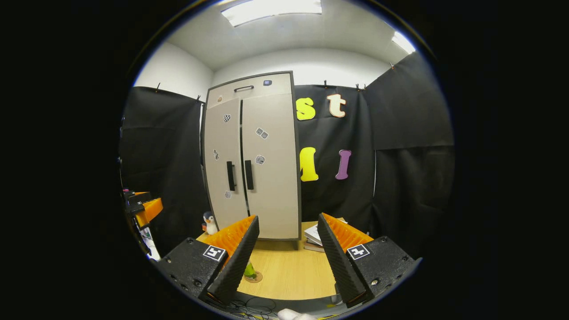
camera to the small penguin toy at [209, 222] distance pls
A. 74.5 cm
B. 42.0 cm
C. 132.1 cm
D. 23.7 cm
A. 74.5 cm
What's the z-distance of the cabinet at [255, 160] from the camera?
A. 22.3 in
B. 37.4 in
A. 22.3 in
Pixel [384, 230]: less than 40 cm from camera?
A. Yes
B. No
B. No
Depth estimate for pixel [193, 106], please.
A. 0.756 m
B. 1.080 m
A. 0.756 m
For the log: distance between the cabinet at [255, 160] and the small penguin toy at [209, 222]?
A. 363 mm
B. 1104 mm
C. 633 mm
C. 633 mm
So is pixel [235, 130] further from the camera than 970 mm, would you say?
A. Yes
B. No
B. No
